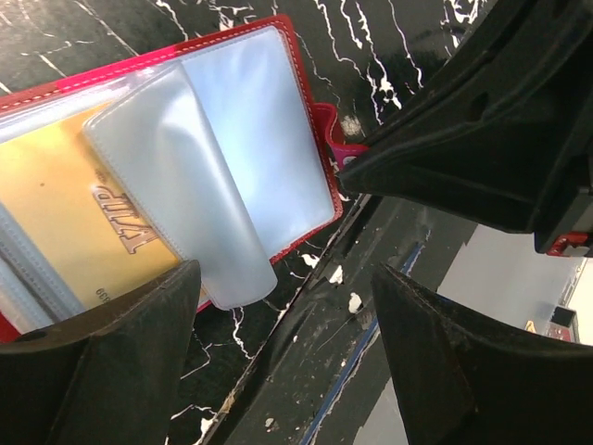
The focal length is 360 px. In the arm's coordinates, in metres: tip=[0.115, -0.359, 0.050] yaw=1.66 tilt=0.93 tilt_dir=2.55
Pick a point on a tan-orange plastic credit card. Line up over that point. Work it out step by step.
Tan-orange plastic credit card: at (56, 213)
Spot straight below the gripper: (265, 262)
Error right in the image: about -0.074 m
Error up in the image: about 0.028 m
Image right, in the arm's axes = (cos(yaw), sin(yaw)) = (cos(1.66), sin(1.66)) = (-0.089, 0.996)
Image up, in the arm's axes = (-sin(yaw), cos(yaw)) = (-0.996, -0.089)
Move = error right * image right + error up * image up = -0.074 * (-0.089, 0.996) + 0.028 * (-0.996, -0.089) = (-0.021, -0.076) m
Target = tip + move = (0.115, -0.359) + (-0.021, -0.076) = (0.094, -0.435) m
Distance to move = sqrt((-0.021)^2 + (-0.076)^2) = 0.079 m
Lined up before moving (within 0.02 m)? 0.079 >= 0.02, so no
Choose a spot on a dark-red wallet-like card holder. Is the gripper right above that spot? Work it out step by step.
Dark-red wallet-like card holder: at (251, 121)
Spot straight below the gripper: (265, 262)
Error right in the image: about -0.001 m
Error up in the image: about 0.060 m
Image right, in the arm's axes = (cos(yaw), sin(yaw)) = (cos(1.66), sin(1.66)) = (-0.089, 0.996)
Image up, in the arm's axes = (-sin(yaw), cos(yaw)) = (-0.996, -0.089)
Move = error right * image right + error up * image up = -0.001 * (-0.089, 0.996) + 0.060 * (-0.996, -0.089) = (-0.060, -0.006) m
Target = tip + move = (0.115, -0.359) + (-0.060, -0.006) = (0.055, -0.365) m
Distance to move = sqrt((-0.060)^2 + (-0.006)^2) = 0.060 m
Lined up (within 0.02 m)? 0.060 >= 0.02, so no
